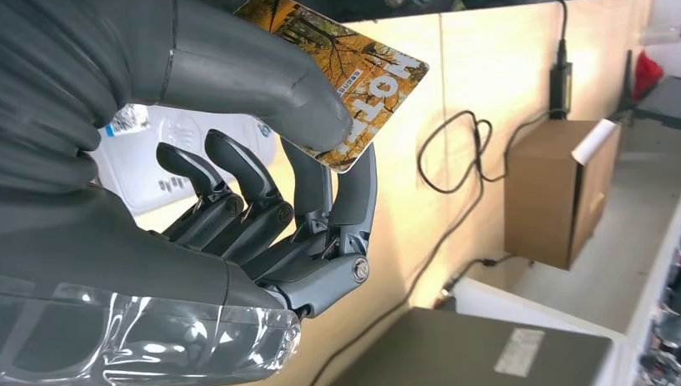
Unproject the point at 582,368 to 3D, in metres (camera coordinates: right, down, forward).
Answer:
(0.208, 0.151, 0.303)

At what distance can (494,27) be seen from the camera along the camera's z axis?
54.5cm

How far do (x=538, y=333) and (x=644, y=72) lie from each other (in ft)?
4.141

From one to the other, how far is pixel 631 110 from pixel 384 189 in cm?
117.2

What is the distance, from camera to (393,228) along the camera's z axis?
469 millimetres

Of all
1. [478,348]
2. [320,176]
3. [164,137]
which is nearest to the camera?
[320,176]

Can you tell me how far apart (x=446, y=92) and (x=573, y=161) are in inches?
10.13

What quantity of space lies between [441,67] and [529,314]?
35.6 centimetres

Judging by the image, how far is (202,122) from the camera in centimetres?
25.8

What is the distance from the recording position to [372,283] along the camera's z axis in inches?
18.08

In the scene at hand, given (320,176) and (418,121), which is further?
(418,121)

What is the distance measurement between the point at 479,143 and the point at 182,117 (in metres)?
0.466

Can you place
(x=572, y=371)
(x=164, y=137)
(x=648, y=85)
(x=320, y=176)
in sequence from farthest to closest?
(x=648, y=85) → (x=572, y=371) → (x=164, y=137) → (x=320, y=176)

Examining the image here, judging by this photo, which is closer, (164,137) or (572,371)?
(164,137)

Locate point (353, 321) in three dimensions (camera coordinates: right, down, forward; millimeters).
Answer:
(17, 161, 447)

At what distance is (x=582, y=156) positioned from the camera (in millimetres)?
579

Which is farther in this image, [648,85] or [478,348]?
[648,85]

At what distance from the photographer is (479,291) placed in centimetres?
55.3

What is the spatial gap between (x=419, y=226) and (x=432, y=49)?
23.5 centimetres

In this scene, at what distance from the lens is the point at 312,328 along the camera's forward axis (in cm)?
40.2

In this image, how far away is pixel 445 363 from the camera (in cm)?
38.3

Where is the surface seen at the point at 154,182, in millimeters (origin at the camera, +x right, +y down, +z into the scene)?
(-124, -7, 239)

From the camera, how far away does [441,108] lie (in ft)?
1.606
